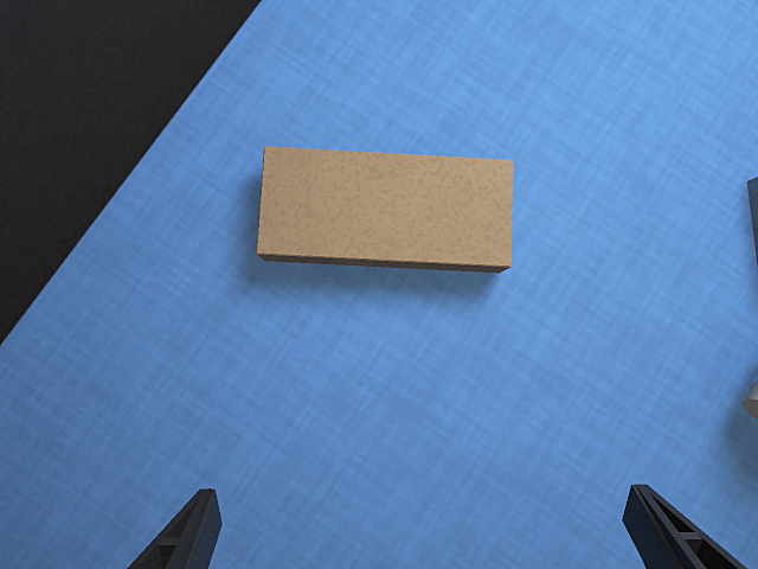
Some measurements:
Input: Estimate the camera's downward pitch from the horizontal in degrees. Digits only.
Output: 84
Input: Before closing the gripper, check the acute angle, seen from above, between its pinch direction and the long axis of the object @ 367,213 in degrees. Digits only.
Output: 3
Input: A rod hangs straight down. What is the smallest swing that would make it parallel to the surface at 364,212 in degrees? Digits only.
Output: 90
